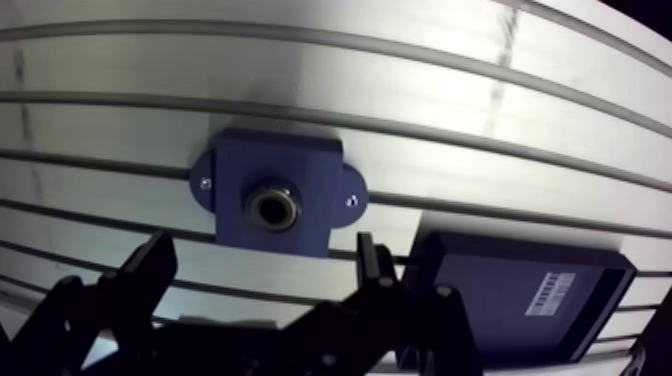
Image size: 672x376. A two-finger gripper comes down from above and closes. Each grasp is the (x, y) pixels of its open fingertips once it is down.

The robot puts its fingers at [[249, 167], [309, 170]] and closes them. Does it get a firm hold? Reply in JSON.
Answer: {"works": false, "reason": "too_narrow"}

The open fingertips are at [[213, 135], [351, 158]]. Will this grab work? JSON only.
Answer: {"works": true}

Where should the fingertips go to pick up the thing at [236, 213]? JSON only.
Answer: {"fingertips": [[209, 181], [345, 198]]}

